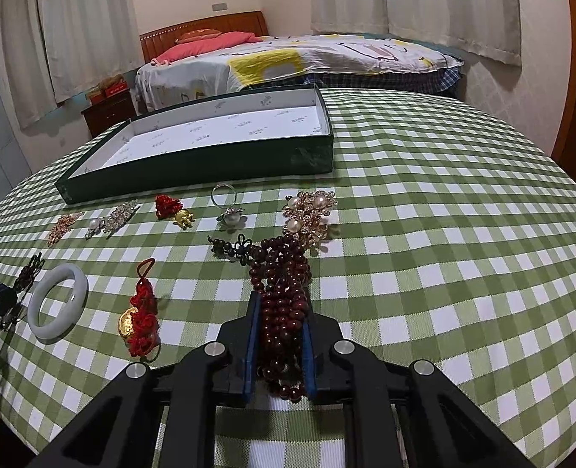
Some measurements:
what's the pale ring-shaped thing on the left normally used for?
wearing on the wrist
How far away does the spot at <190, 26> sit from the point where this was shot? Tell me briefly.
Roughly 183.3 centimeters from the viewpoint.
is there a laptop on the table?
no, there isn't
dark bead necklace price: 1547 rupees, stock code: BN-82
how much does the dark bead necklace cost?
1547 rupees
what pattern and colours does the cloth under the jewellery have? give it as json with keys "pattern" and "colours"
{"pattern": "checked", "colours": ["green", "white"]}
